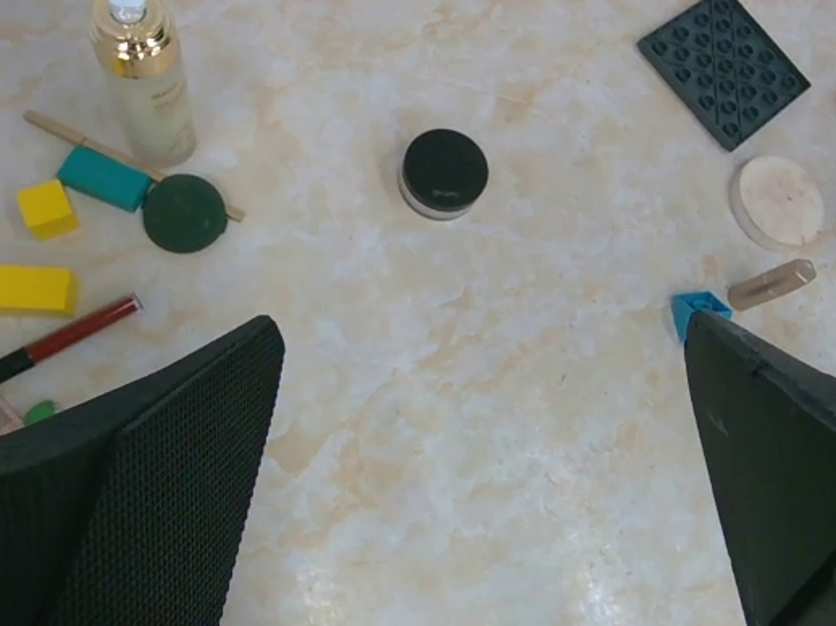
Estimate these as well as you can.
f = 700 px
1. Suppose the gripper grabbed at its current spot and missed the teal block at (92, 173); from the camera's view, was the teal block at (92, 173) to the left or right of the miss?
left
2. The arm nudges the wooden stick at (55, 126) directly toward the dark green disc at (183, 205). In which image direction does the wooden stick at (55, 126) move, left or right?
right
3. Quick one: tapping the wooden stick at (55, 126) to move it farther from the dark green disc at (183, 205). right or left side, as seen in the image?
right
